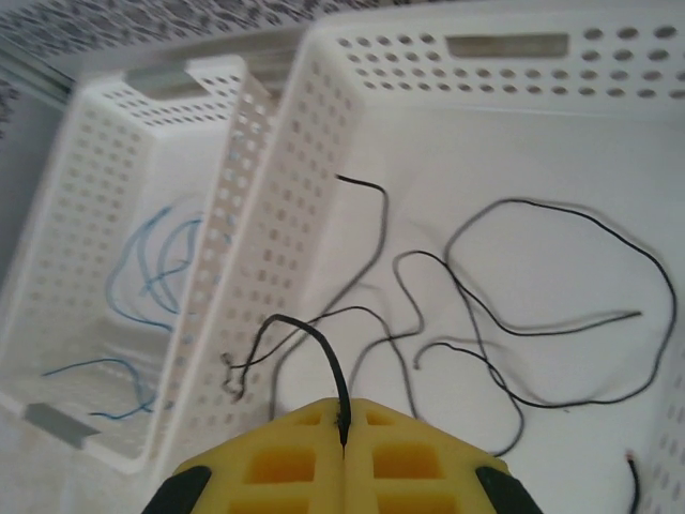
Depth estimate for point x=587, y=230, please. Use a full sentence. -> The camera is separated from point x=587, y=230 by 24.9 cm.
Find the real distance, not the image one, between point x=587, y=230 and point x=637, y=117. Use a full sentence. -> The real-world distance between point x=587, y=230 and point x=637, y=117 is approximately 7.3 cm.
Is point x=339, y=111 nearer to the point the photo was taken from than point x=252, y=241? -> no
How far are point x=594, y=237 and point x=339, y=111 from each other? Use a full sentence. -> The vector from point x=594, y=237 to point x=339, y=111 has a length of 19.4 cm.
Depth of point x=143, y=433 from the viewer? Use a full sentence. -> From the viewpoint of this photo, point x=143, y=433 is 30.8 cm away.
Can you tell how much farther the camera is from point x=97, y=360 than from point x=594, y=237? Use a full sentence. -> Along the optical axis, point x=97, y=360 is offset behind point x=594, y=237 by 17.2 cm.
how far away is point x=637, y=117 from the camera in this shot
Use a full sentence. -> Seen from the camera, point x=637, y=117 lies at a depth of 24.6 cm.
